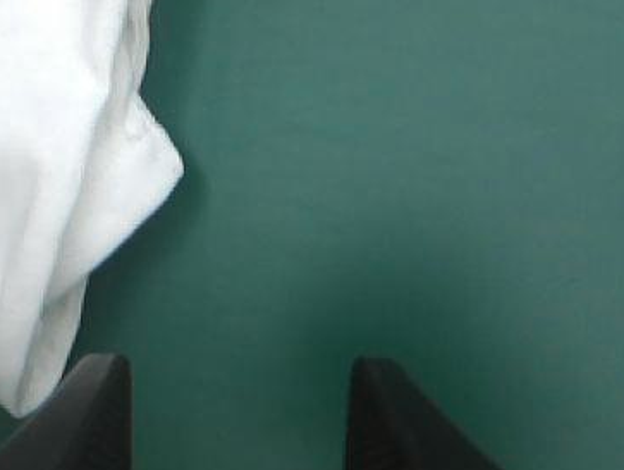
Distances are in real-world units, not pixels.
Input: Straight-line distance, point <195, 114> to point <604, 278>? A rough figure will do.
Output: About 12 centimeters.
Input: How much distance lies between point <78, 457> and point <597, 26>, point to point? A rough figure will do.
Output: About 19 centimeters.
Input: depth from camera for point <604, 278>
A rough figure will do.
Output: About 23 centimeters.
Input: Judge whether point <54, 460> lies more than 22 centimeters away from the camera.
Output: No.
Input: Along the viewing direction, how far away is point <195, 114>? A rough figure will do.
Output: About 24 centimeters.
